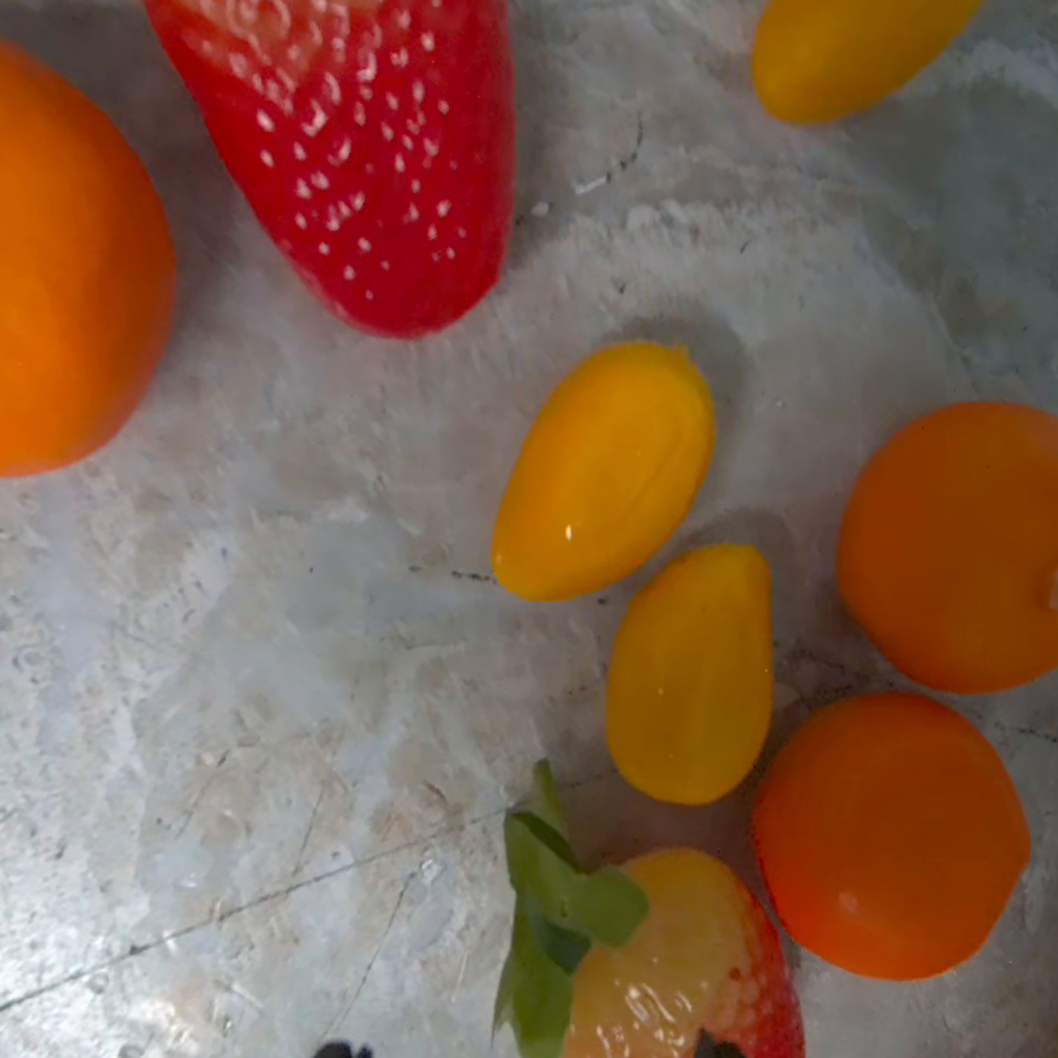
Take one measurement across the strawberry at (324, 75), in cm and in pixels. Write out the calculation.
Physical span ~ 3.6 cm
Edge pixels: (185, 84), (512, 64)
Span in the image = sqrt((512 - 185)**2 + (84 - 64)**2) = 328 px
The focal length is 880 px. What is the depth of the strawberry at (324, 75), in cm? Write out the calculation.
Depth = focal length * physical span / span in the image = 880 * 3.6 / 328 = 9.7 cm
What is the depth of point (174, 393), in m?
0.12
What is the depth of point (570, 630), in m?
0.14
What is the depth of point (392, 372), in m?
0.13
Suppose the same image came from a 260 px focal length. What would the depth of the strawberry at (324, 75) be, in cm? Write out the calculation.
Depth = focal length * physical span / span in the image = 260 * 3.6 / 328 = 2.9 cm
